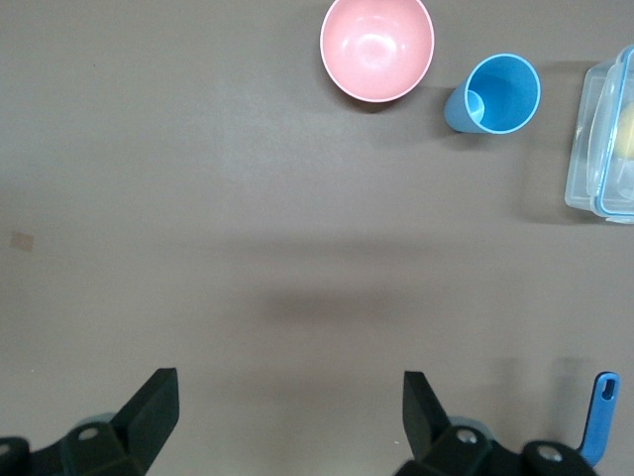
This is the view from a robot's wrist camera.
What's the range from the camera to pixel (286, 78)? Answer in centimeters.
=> 50.2 centimeters
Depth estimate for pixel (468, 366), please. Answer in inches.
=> 22.6 inches
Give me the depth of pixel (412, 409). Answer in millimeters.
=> 131 millimeters
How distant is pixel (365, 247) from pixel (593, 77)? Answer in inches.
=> 14.8 inches
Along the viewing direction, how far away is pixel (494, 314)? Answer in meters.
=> 0.562 meters
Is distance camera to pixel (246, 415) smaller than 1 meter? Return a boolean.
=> True
